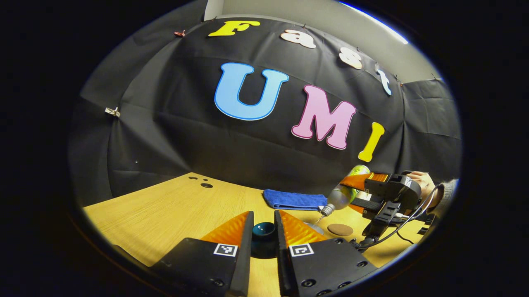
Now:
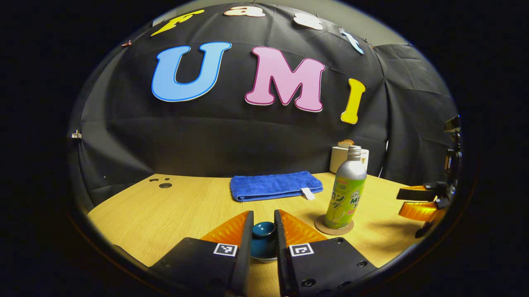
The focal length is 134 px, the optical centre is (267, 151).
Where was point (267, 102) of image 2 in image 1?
[307, 136]
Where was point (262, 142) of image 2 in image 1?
[294, 167]
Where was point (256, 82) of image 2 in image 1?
[302, 118]
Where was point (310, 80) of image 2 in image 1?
[342, 122]
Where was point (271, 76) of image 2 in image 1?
[314, 115]
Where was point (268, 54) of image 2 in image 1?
[316, 93]
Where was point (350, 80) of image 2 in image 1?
[373, 123]
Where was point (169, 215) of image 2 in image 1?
[220, 210]
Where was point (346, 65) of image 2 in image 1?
[374, 108]
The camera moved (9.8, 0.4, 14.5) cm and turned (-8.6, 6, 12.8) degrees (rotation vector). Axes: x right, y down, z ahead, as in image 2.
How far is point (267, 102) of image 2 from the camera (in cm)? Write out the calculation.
In image 1: (307, 136)
Lens distortion: too large to triangulate
Depth ≈ 51.4 cm
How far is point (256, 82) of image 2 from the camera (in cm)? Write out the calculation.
In image 1: (302, 118)
Lens distortion: too large to triangulate
Depth ≈ 47.5 cm
